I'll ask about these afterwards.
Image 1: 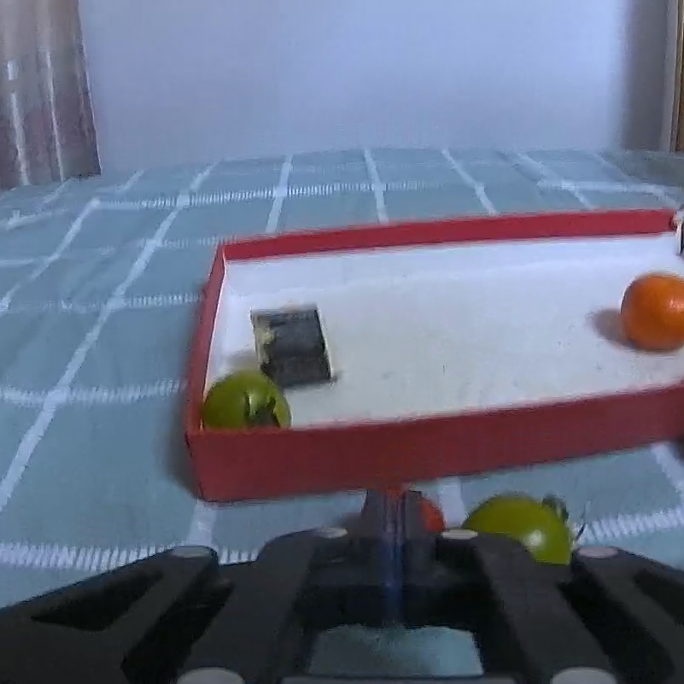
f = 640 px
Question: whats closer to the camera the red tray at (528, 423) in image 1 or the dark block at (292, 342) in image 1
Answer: The red tray

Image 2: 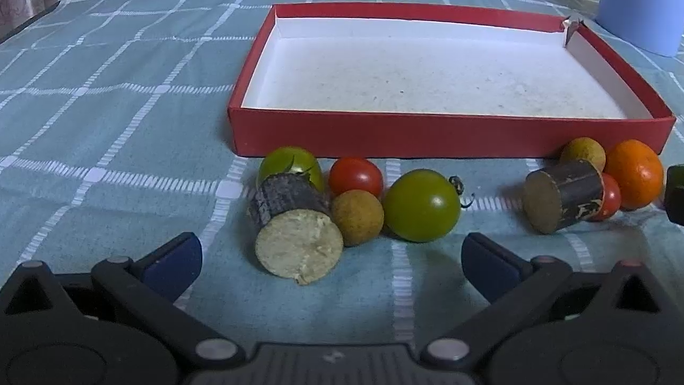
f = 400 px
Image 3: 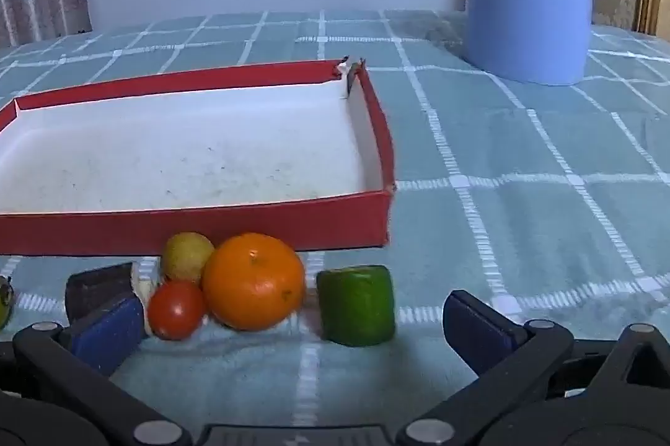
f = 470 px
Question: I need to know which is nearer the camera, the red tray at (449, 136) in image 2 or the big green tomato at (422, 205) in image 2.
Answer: The big green tomato

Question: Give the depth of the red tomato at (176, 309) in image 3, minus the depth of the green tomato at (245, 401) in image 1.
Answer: -0.035 metres

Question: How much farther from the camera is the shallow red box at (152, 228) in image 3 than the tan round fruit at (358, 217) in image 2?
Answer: 0.061 metres

